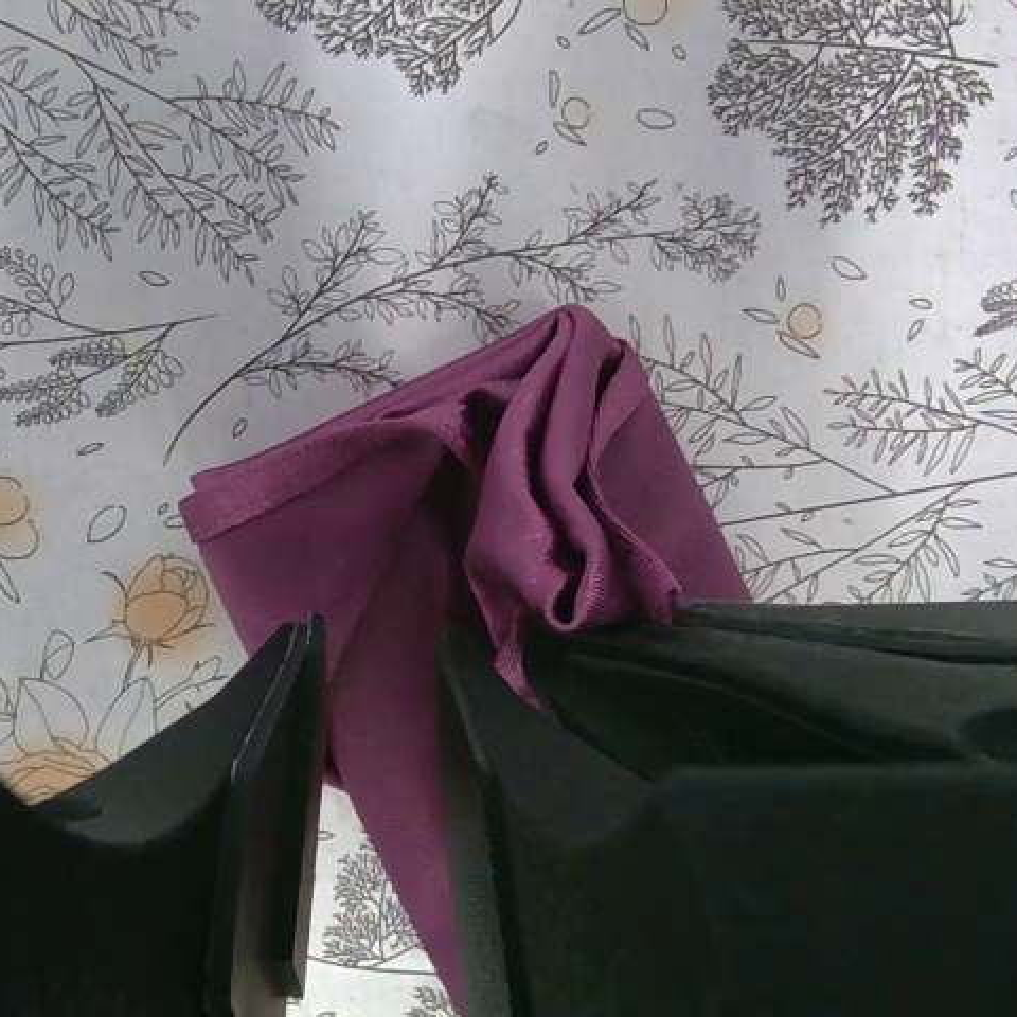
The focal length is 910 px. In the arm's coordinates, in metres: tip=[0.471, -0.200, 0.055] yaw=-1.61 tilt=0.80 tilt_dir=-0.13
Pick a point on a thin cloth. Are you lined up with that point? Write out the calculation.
Thin cloth: pixel (486, 507)
Going straight down, the gripper lands at: (367, 614)
Error right in the picture ≈ 0.016 m
Error up in the picture ≈ 0.022 m
Picture right, in the arm's axes = (cos(yaw), sin(yaw)) = (cos(-1.61), sin(-1.61)) = (-0.039, -0.999)
Picture up, in the arm's axes = (-sin(yaw), cos(yaw)) = (0.999, -0.039)
Move = error right × picture right + error up × picture up = 0.016 × (-0.039, -0.999) + 0.022 × (0.999, -0.039) = (0.021, -0.017) m
Target = tip + move = (0.471, -0.200) + (0.021, -0.017) = (0.492, -0.217) m
Length of the move = √(0.021² + (-0.017)²) = 0.027 m
Lined up (within 0.02 m)? 0.027 ≥ 0.02, so no
